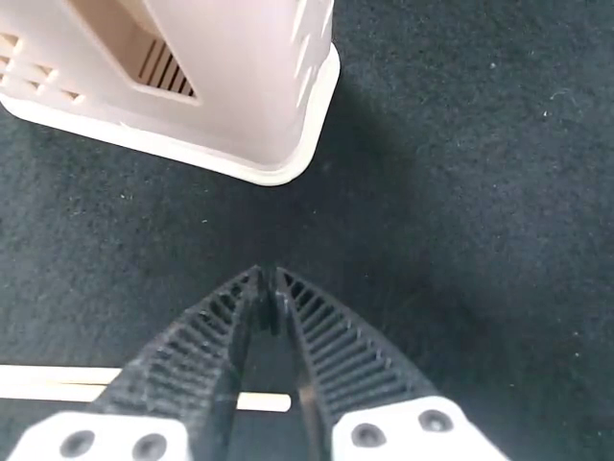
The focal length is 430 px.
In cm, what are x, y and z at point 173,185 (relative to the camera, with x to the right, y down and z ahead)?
(-5.2, -1.6, 17.9)

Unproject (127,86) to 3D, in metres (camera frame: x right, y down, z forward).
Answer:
(-0.052, -0.041, 0.130)

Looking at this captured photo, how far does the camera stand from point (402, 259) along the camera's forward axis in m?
0.164

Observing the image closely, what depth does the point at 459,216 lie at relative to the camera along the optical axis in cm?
16.6

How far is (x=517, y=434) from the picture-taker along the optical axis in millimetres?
148

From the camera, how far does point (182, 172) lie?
179mm

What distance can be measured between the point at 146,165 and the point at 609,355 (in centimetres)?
18.7

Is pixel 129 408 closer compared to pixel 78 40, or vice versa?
pixel 129 408

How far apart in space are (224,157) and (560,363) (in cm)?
14.2

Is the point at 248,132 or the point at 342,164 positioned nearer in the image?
the point at 248,132

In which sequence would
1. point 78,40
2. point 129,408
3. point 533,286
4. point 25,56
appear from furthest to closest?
point 533,286
point 25,56
point 78,40
point 129,408

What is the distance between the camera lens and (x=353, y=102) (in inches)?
7.11

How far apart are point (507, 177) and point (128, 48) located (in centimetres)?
14.0

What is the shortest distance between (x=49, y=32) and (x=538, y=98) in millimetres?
171

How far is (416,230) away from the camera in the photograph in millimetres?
166

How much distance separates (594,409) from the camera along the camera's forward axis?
147 millimetres

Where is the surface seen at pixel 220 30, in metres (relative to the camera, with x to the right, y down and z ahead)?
(-0.017, -0.040, 0.091)

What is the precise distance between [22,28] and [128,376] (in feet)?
0.317

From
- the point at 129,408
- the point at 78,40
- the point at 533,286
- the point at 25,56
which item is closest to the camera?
the point at 129,408

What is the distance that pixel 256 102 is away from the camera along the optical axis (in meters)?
0.119

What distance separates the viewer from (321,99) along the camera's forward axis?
177 mm

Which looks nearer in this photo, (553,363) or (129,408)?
(129,408)

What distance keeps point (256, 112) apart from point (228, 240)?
6.2 cm
